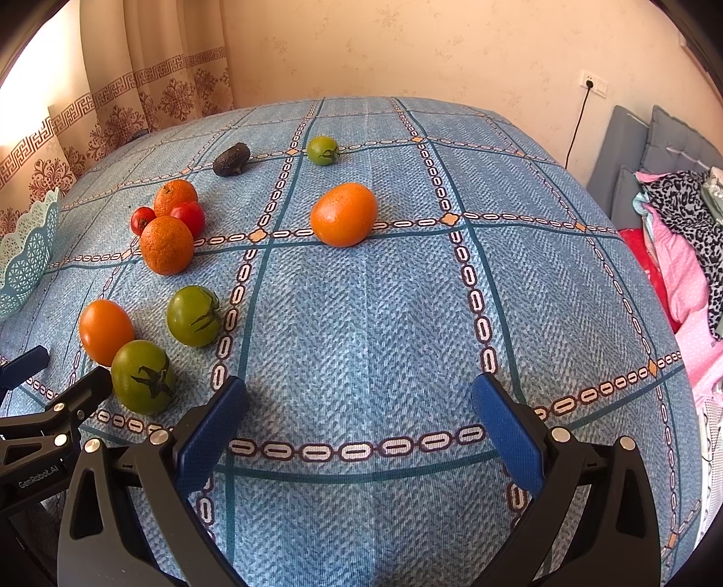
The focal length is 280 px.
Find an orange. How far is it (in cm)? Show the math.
Pixel: (342, 219)
Endpoints: (317, 236), (373, 194)
Size in pixels = √((373 - 317)² + (236 - 194)²) = 70 px
Actual size ≈ 3.9 cm
Distance from the camera = focal length · actual size / size in pixels = 280 · 3.9 / 70 = 15.6 cm
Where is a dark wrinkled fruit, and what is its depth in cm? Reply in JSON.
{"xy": [229, 164], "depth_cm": 20.9}
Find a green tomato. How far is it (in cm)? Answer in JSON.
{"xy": [141, 374], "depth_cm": 8.7}
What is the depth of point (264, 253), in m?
0.161
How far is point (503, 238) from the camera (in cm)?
15.6
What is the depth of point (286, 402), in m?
0.108
